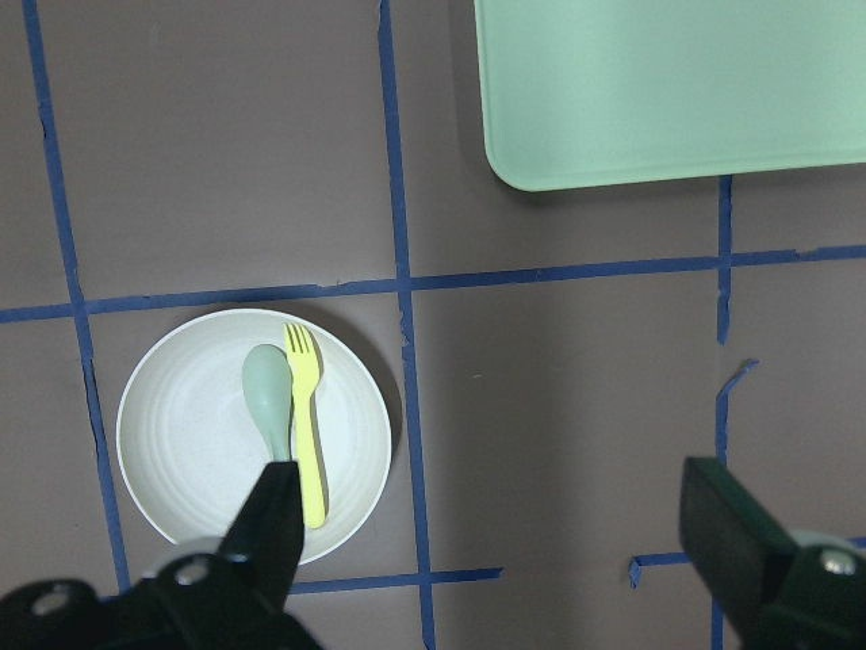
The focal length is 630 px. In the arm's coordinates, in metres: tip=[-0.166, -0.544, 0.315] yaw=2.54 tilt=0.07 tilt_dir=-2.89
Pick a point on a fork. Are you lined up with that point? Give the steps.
Fork: at (302, 355)
Going straight down, the gripper lands at: (448, 311)
Error right in the image ≈ -0.107 m
Error up in the image ≈ -0.028 m
Image right, in the arm's axes = (cos(yaw), sin(yaw)) = (cos(2.54), sin(2.54)) = (-0.824, 0.566)
Image up, in the arm's axes = (-sin(yaw), cos(yaw)) = (-0.566, -0.824)
Move = error right × image right + error up × image up = -0.107 × (-0.824, 0.566) + (-0.028) × (-0.566, -0.824) = (0.104, -0.037) m
Target = tip + move = (-0.166, -0.544) + (0.104, -0.037) = (-0.062, -0.581) m
Distance to move = √(0.104² + (-0.037)²) = 0.110 m
Lined up (within 0.02 m)? 0.110 ≥ 0.02, so no
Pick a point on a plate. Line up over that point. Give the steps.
Plate: at (191, 446)
Going straight down, the gripper lands at: (448, 311)
Error right in the image ≈ -0.197 m
Error up in the image ≈ -0.100 m
Image right, in the arm's axes = (cos(yaw), sin(yaw)) = (cos(2.54), sin(2.54)) = (-0.824, 0.566)
Image up, in the arm's axes = (-sin(yaw), cos(yaw)) = (-0.566, -0.824)
Move = error right × image right + error up × image up = -0.197 × (-0.824, 0.566) + (-0.100) × (-0.566, -0.824) = (0.219, -0.029) m
Target = tip + move = (-0.166, -0.544) + (0.219, -0.029) = (0.053, -0.573) m
Distance to move = √(0.219² + (-0.029)²) = 0.221 m
Lined up before the move (within 0.02 m)? 0.221 ≥ 0.02, so no
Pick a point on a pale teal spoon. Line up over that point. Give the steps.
Pale teal spoon: at (265, 375)
Going straight down, the gripper lands at: (448, 311)
Error right in the image ≈ -0.134 m
Error up in the image ≈ -0.043 m
Image right, in the arm's axes = (cos(yaw), sin(yaw)) = (cos(2.54), sin(2.54)) = (-0.824, 0.566)
Image up, in the arm's axes = (-sin(yaw), cos(yaw)) = (-0.566, -0.824)
Move = error right × image right + error up × image up = -0.134 × (-0.824, 0.566) + (-0.043) × (-0.566, -0.824) = (0.135, -0.040) m
Target = tip + move = (-0.166, -0.544) + (0.135, -0.040) = (-0.031, -0.584) m
Distance to move = √(0.135² + (-0.040)²) = 0.141 m
Lined up before the move (within 0.02 m)? 0.141 ≥ 0.02, so no
